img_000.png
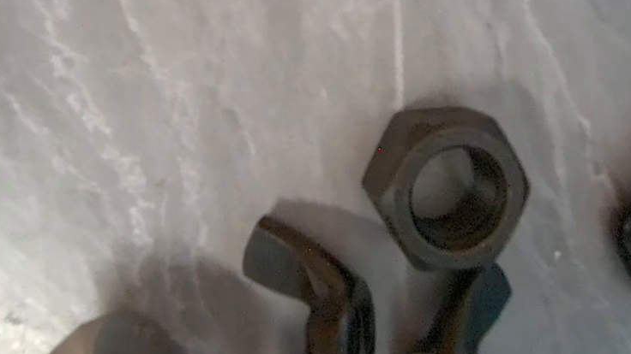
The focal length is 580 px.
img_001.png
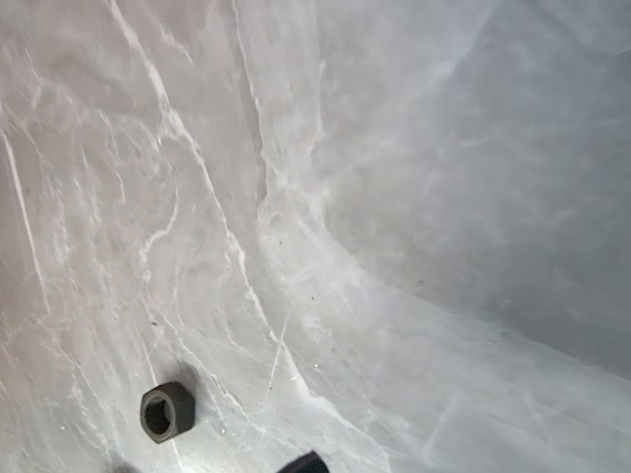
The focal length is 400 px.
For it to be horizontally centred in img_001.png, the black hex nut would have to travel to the right.
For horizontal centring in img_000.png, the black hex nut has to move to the left.
